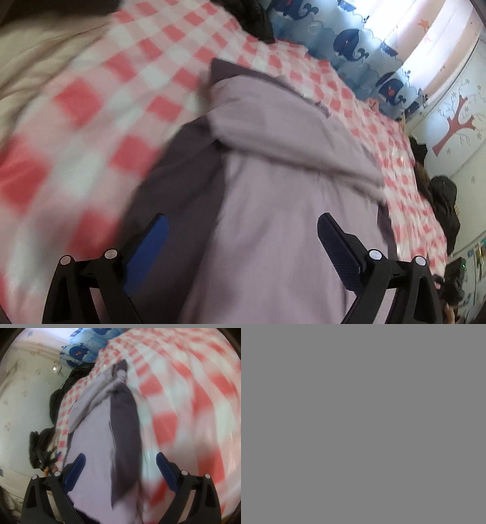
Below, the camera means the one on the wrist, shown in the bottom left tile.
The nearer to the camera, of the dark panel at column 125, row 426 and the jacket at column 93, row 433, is the dark panel.
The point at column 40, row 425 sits 32.2 inches from the camera.
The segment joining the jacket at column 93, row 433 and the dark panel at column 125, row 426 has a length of 5.8 inches.
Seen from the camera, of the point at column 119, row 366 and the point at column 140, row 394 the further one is the point at column 119, row 366.
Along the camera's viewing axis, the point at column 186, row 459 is 4.4 inches out.
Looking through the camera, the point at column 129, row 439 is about 8.1 inches away.
